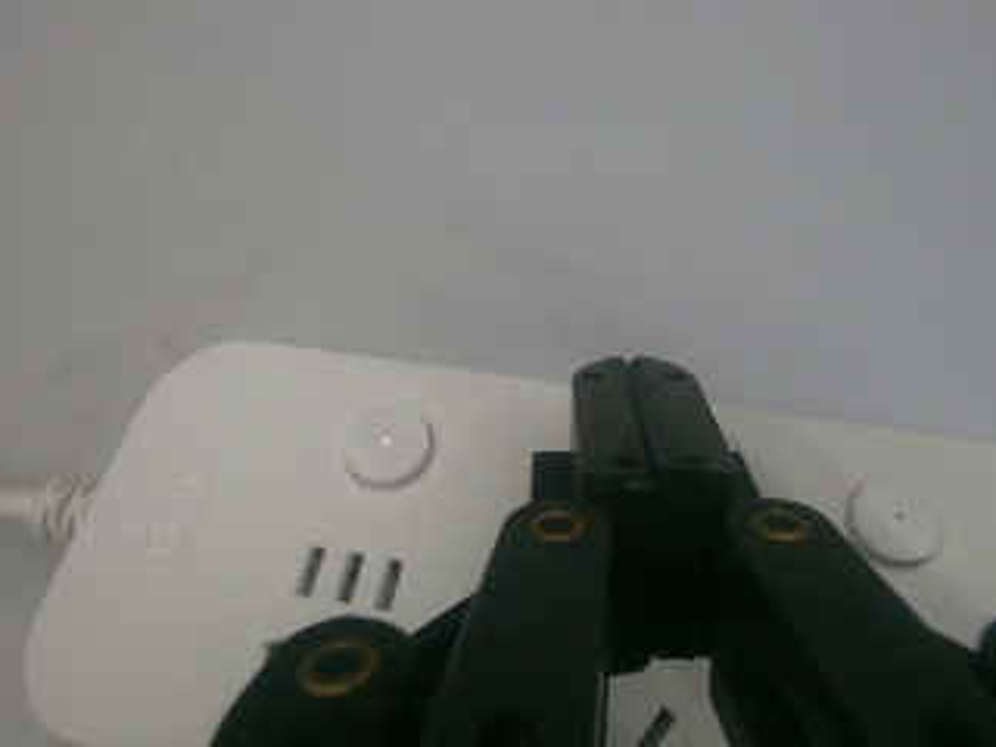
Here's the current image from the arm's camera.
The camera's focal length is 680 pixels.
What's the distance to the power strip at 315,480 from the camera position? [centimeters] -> The camera is 11.2 centimeters from the power strip at 315,480.
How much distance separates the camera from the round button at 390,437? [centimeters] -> 11.4 centimeters from the camera.
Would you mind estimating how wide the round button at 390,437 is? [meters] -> Around 0.014 meters across.
